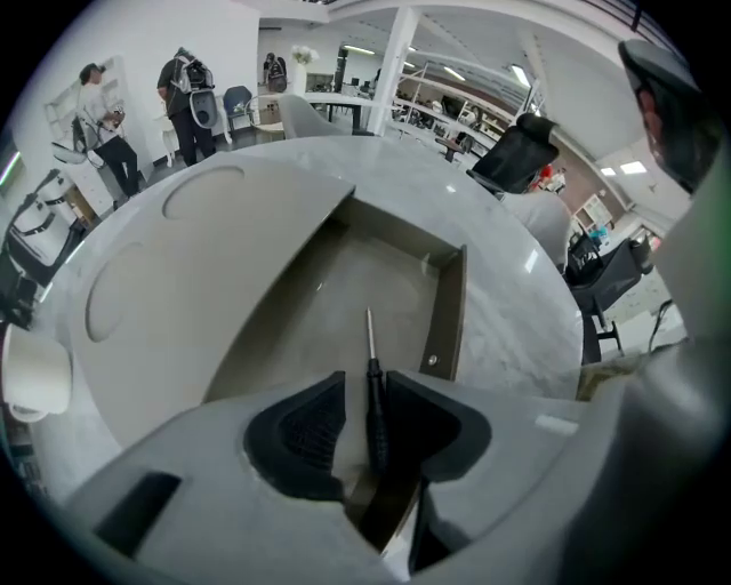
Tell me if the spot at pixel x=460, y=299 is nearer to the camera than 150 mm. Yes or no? Yes
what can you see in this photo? there's a screwdriver, an open box with its lid, a white mug, a round table, gripper fingers, some chairs, shelves and a few people in the background.
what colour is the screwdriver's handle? the screwdriver's handle is black.
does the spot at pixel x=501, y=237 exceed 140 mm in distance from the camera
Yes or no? Yes
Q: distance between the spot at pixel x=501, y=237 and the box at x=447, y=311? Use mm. 237
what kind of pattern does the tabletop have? it has a pale, marble-like pattern with faint grey veins.
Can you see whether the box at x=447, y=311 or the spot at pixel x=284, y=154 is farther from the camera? spot at pixel x=284, y=154
